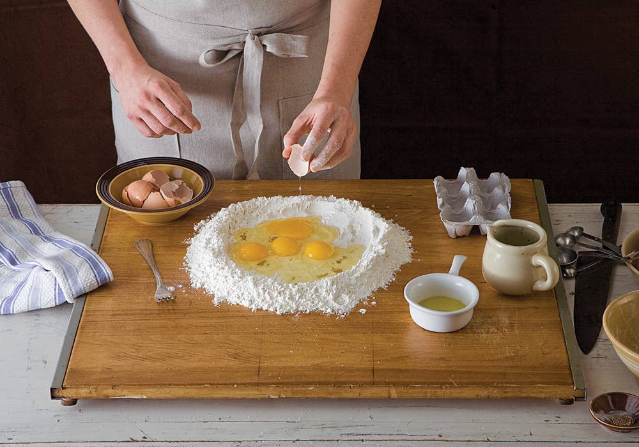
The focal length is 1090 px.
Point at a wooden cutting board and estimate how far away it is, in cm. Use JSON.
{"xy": [312, 340], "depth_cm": 159.9}
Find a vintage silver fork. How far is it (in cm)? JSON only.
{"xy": [151, 261], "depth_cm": 175.8}
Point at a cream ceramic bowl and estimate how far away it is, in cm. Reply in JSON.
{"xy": [144, 166], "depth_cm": 191.8}
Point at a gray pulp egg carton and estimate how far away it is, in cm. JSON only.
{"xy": [472, 201], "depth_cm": 181.5}
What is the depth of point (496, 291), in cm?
168.3
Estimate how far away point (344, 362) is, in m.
1.56
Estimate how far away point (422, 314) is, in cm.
159.5
